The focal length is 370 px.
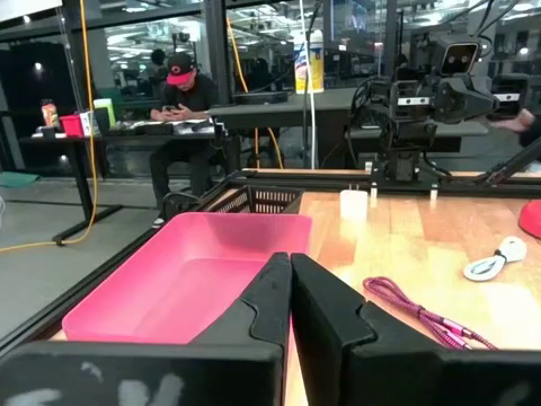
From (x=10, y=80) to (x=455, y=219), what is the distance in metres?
4.421

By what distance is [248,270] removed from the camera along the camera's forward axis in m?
0.480

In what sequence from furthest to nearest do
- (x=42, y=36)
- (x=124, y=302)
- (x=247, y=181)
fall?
(x=42, y=36) > (x=247, y=181) > (x=124, y=302)

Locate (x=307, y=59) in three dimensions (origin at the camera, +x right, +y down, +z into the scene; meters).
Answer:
(0.124, -0.499, 1.280)

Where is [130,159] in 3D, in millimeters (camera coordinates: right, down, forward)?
(-1456, -449, 3686)

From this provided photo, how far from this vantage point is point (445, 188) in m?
0.707

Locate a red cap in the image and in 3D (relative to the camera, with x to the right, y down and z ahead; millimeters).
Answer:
[180,78], at (-626, -865, 2502)

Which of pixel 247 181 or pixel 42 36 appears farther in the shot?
pixel 42 36

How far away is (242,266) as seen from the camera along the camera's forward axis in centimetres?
49.0

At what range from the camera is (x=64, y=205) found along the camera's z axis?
3246 mm

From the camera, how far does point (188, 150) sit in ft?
7.353

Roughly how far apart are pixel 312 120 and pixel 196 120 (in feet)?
4.377

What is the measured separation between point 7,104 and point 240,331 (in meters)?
4.682

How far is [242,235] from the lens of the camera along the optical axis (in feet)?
1.632

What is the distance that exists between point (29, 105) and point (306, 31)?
3.586m

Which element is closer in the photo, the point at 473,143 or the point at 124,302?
the point at 124,302

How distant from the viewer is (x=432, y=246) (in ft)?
1.726

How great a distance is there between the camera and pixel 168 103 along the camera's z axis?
2682 mm
